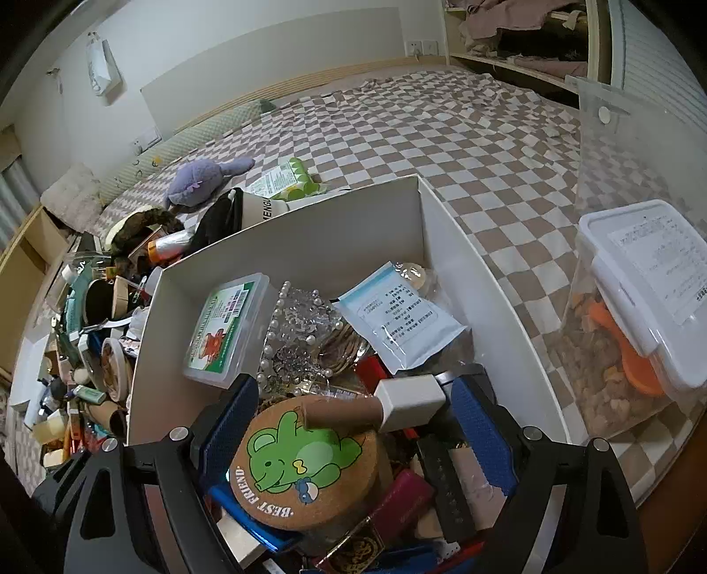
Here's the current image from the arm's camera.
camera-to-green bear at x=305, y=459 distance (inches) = 5.3
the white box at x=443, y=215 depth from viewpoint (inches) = 6.9
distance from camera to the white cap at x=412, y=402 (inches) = 5.7
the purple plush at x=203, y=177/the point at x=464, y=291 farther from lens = purple plush at x=203, y=177
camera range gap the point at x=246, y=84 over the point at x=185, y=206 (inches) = 11.9
